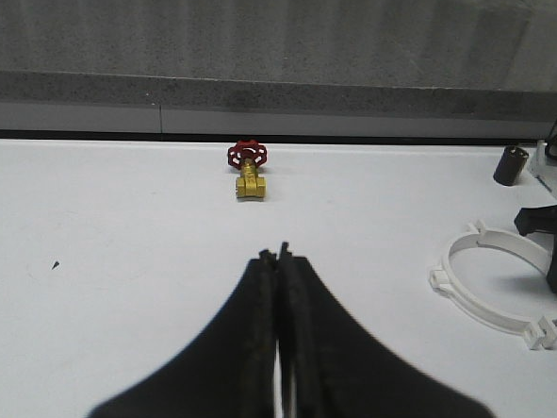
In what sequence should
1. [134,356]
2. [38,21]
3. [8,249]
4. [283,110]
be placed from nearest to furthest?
[134,356] → [8,249] → [283,110] → [38,21]

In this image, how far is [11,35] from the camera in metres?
0.640

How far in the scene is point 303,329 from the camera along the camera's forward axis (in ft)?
0.281

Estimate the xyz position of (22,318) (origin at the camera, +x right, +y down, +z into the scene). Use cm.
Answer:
(-22.0, 9.3, 40.4)

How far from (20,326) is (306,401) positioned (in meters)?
0.403

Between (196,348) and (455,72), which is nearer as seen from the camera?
(196,348)

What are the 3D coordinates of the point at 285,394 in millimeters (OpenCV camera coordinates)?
(1, 42, 107)

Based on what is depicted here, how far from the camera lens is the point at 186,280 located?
45.4 centimetres

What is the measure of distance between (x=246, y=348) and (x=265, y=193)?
0.485 meters

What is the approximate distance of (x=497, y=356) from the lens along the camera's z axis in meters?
0.418

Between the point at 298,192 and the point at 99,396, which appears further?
the point at 298,192

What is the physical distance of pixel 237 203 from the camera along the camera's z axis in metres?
0.555

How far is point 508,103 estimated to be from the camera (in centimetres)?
67.3

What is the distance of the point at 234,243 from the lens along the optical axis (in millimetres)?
502

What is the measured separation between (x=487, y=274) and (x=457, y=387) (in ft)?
0.494

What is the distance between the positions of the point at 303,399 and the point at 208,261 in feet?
1.358

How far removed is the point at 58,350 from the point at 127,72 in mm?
353

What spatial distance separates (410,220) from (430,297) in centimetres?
11.9

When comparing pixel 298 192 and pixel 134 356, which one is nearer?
pixel 134 356

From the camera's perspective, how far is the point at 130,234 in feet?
1.635

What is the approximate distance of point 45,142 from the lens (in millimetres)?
617

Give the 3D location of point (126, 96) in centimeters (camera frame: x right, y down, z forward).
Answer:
(-19.7, -14.6, 59.3)

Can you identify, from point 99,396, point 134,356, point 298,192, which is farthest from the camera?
point 298,192
